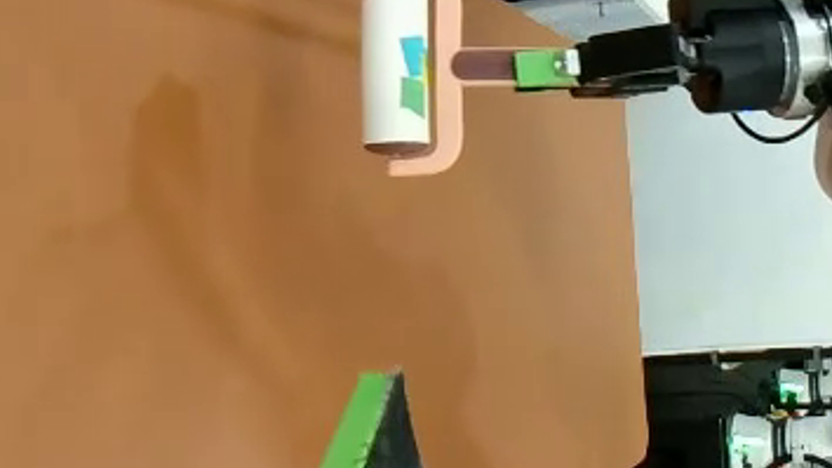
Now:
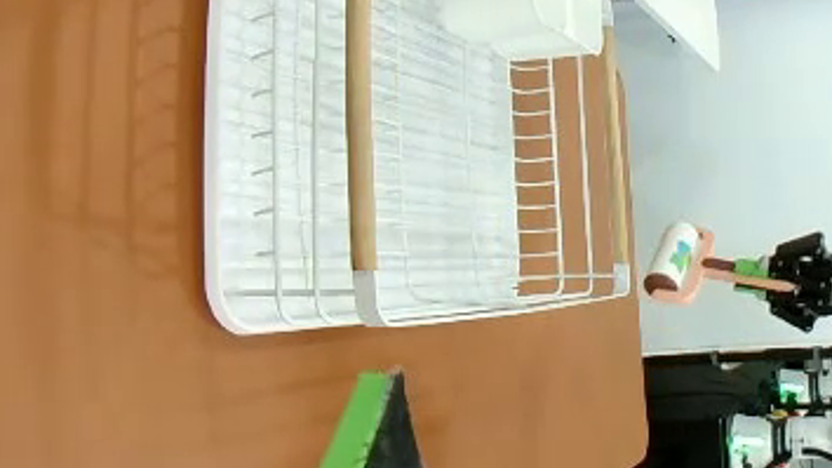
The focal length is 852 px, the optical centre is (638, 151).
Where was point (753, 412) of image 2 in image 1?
[753, 412]
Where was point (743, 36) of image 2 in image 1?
hidden
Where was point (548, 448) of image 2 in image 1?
[549, 447]
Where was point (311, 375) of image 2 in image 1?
[312, 374]
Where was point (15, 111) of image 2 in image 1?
[16, 111]
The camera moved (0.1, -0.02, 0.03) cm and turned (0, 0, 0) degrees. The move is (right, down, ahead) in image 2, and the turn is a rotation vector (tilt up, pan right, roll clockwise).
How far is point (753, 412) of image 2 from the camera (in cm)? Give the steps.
In image 1: (753, 412)
Lens distortion: too large to triangulate
Depth ≈ 215.3 cm
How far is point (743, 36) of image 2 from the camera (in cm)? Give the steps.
In image 1: hidden, so can't triangulate
Depth ≈ 177.0 cm
